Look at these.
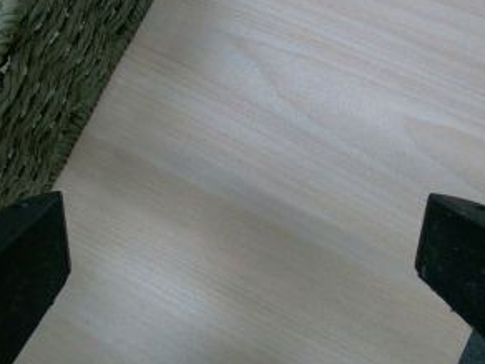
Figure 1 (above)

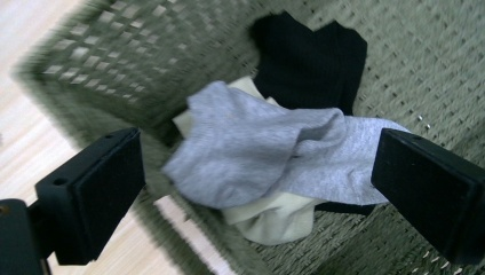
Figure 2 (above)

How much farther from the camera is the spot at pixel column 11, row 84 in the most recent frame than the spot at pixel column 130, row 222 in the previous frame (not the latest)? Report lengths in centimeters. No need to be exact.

9cm

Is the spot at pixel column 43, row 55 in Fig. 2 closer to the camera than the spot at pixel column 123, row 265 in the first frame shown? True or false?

true

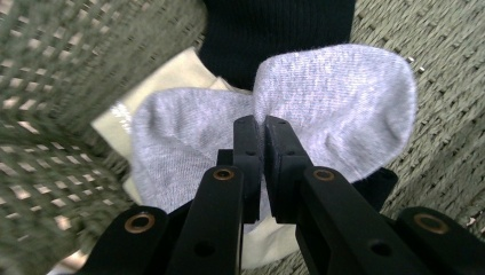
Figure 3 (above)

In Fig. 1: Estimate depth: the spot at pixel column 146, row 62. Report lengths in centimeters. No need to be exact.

about 17cm

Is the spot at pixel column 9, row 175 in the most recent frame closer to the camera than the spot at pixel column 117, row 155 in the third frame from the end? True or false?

true

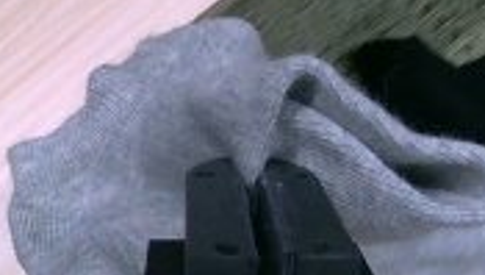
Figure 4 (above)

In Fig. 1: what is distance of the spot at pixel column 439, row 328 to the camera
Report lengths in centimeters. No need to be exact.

about 15cm

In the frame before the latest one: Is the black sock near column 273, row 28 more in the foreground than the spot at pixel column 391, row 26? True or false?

true

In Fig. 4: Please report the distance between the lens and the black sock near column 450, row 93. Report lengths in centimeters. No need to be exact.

about 30cm

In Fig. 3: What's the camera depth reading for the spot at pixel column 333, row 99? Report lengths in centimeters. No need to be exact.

about 13cm

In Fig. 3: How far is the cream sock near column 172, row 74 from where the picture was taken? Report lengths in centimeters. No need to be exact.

about 15cm

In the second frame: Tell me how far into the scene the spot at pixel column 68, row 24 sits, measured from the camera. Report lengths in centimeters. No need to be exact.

about 12cm

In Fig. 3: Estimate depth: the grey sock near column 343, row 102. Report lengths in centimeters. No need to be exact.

about 13cm

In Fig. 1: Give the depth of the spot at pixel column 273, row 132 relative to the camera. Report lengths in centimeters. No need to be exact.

about 16cm

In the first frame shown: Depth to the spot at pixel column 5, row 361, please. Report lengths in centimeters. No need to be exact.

about 6cm

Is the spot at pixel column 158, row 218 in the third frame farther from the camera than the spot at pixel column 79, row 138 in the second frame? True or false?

false

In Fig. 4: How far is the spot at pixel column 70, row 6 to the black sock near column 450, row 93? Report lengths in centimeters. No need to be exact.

about 22cm

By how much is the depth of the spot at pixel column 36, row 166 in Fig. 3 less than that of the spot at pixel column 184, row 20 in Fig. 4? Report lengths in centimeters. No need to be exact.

24cm

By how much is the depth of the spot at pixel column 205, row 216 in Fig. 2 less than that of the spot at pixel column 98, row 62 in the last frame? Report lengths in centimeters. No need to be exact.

19cm

